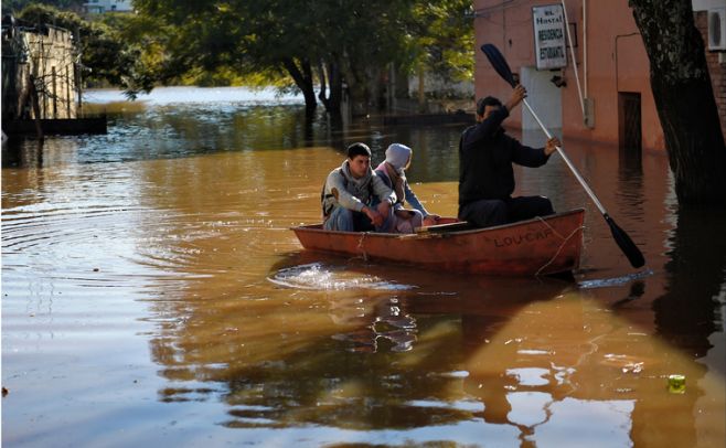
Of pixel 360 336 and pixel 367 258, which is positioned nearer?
pixel 360 336

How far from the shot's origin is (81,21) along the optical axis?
7944cm

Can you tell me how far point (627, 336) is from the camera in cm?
980

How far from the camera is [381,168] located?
563 inches

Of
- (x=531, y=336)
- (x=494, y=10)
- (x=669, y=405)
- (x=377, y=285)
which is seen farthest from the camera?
(x=494, y=10)

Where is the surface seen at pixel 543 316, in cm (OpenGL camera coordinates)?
(140, -71, -1069)

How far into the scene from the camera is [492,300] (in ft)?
37.6

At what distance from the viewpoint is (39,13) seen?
235 feet

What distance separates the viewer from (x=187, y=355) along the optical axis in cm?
952

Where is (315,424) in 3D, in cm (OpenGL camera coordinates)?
(-26, -109, -755)

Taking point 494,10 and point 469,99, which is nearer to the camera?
point 494,10

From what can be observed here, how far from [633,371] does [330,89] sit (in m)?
46.9

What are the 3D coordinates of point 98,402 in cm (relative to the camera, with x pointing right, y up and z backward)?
(-157, -106, -819)

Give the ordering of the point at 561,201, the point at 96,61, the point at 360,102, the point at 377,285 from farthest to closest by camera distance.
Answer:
1. the point at 96,61
2. the point at 360,102
3. the point at 561,201
4. the point at 377,285

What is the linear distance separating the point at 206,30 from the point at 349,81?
5.85 m

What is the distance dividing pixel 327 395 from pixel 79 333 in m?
2.88

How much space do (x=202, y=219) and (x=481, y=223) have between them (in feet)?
20.8

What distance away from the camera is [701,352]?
30.0 feet

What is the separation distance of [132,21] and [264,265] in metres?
44.0

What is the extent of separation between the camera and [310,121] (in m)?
48.1

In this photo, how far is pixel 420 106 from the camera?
47688 millimetres

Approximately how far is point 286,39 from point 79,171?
816 inches
